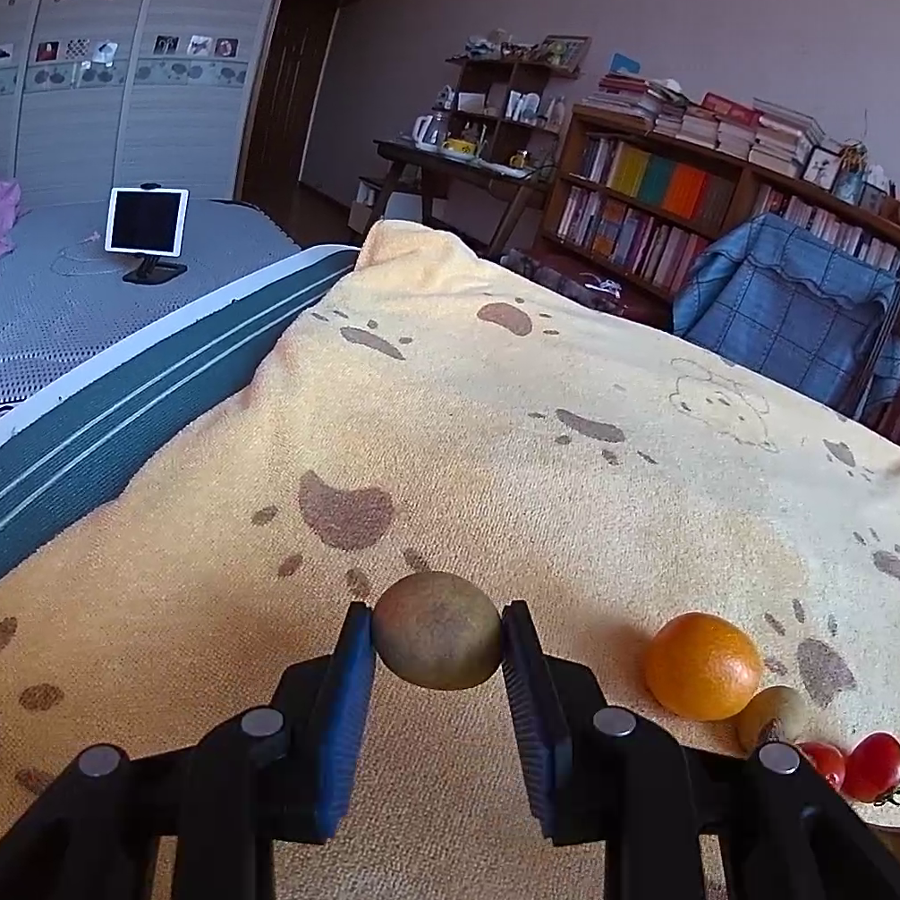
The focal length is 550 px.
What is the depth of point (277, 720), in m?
0.077
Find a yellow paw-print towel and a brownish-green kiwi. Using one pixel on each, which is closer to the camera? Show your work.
Yellow paw-print towel: at (533, 441), depth ≈ 27.3 cm
Brownish-green kiwi: at (437, 642), depth ≈ 10.8 cm
Depths: 10.8 < 27.3
Answer: brownish-green kiwi
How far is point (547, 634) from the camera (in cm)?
19.1
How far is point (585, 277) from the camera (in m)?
1.635
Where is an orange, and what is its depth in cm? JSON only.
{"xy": [703, 665], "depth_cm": 15.7}
